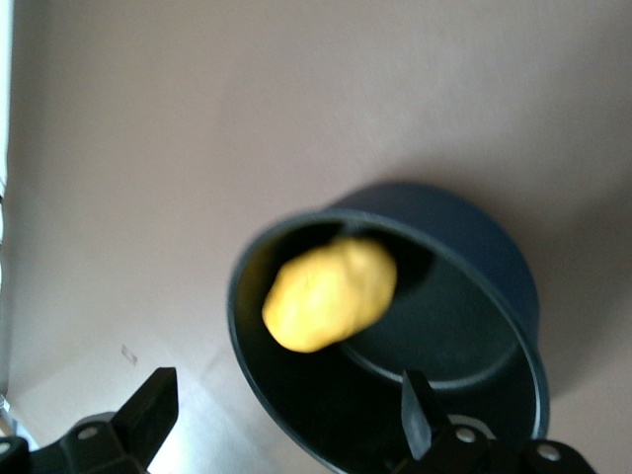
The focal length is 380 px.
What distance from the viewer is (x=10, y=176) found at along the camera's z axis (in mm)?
530

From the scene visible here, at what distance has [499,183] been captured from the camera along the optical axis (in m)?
0.210

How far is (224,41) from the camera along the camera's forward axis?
10.63 inches

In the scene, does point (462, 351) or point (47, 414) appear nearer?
point (462, 351)

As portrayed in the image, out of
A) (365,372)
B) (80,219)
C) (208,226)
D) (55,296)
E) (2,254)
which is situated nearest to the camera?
(365,372)

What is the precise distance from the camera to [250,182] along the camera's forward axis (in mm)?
303

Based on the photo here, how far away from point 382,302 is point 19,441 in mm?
168

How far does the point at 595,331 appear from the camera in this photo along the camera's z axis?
0.688 ft

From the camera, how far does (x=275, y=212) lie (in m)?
0.300

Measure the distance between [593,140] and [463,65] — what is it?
73 mm

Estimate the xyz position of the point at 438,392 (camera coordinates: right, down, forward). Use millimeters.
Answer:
(83, 106, 261)

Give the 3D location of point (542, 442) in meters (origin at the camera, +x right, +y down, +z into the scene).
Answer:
(0.058, 0.053, 0.098)

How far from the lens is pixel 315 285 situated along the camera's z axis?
0.695 ft

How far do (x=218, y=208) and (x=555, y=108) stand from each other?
0.253 metres

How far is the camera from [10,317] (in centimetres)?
72.9

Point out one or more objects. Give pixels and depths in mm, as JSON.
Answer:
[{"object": "pot", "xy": [474, 297], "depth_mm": 233}, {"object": "potato", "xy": [331, 292], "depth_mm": 210}]

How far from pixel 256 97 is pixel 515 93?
0.168 metres

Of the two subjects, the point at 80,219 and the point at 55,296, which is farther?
the point at 55,296
